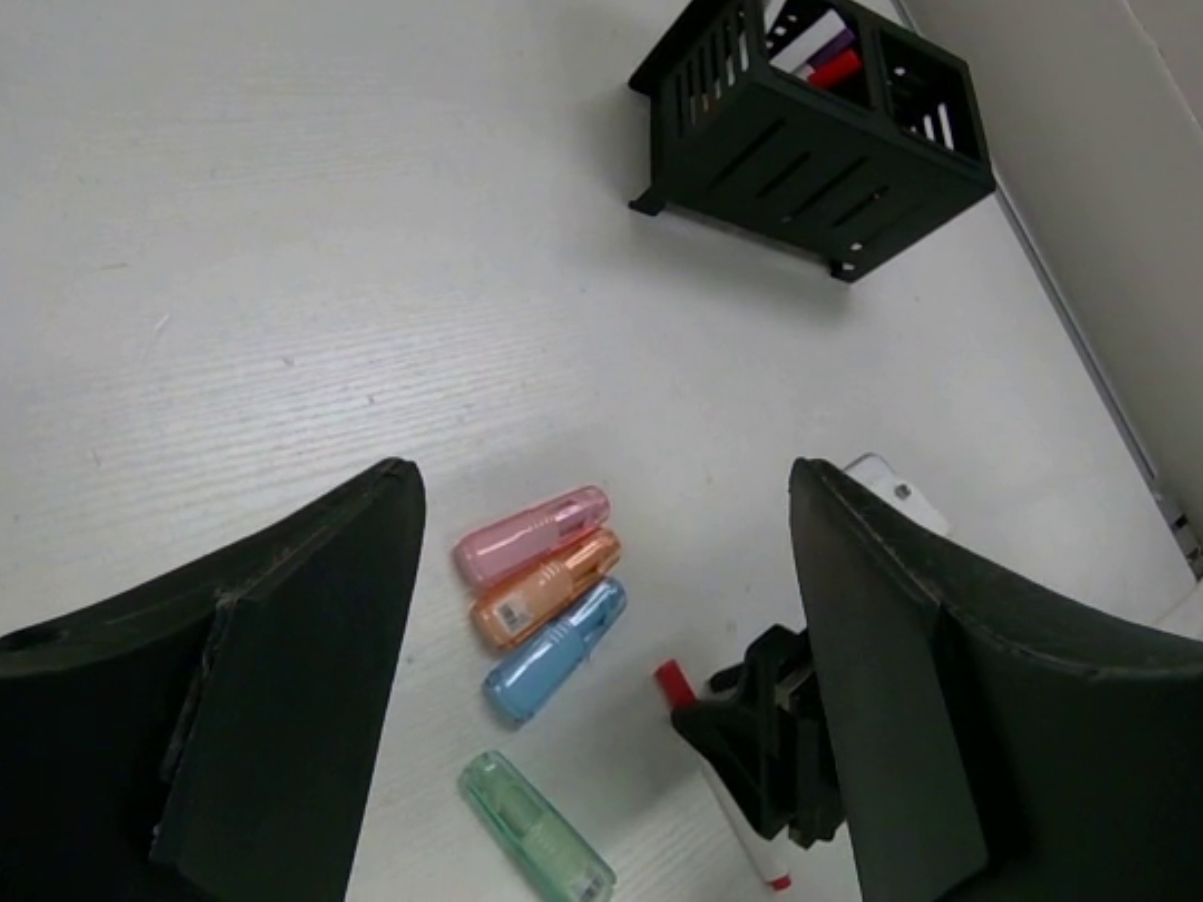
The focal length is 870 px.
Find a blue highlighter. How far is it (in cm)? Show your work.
Location: (533, 673)
Opposite edges: (497, 708), (620, 585)
Size in the image = √((620 - 497)² + (708 - 585)²) = 174 px
Physical size ≈ 8.5 cm
Depth = focal length × physical size / size in the image = 870 × 8.5 / 174 = 42.5 cm
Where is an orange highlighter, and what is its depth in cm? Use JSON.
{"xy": [520, 606], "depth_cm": 40.2}
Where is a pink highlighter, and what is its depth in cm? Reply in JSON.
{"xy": [520, 540], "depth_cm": 41.3}
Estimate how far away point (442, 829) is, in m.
0.36
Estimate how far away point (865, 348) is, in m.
0.62
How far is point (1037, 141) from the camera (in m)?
0.81
